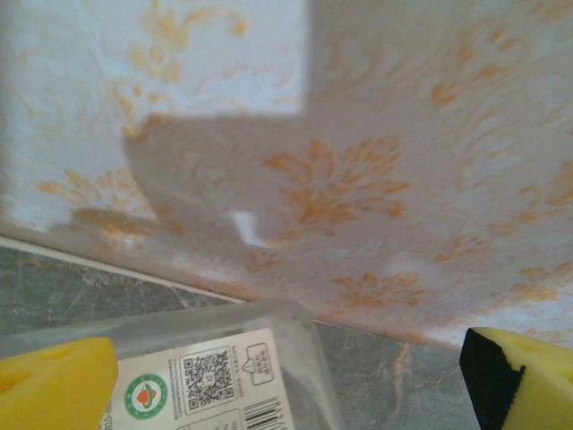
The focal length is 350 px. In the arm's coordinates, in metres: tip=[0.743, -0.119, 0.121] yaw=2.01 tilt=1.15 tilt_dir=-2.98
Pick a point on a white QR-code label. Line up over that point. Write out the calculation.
White QR-code label: at (204, 384)
Spot straight below the gripper: (227, 374)
Offset right in the picture ~ -0.008 m
Offset up in the picture ~ -0.004 m
Picture right, in the arm's axes = (cos(yaw), sin(yaw)) = (cos(2.01), sin(2.01)) = (-0.425, 0.905)
Picture up, in the arm's axes = (-sin(yaw), cos(yaw)) = (-0.905, -0.425)
Move = offset right * picture right + offset up * picture up = -0.008 * (-0.425, 0.905) + (-0.004) * (-0.905, -0.425) = (0.007, -0.006) m
Target = tip + move = (0.743, -0.119) + (0.007, -0.006) = (0.750, -0.125) m
Distance to move = sqrt(0.007**2 + (-0.006)**2) = 0.009 m
Lined up before the move (within 0.02 m)? 0.009 < 0.02, so yes
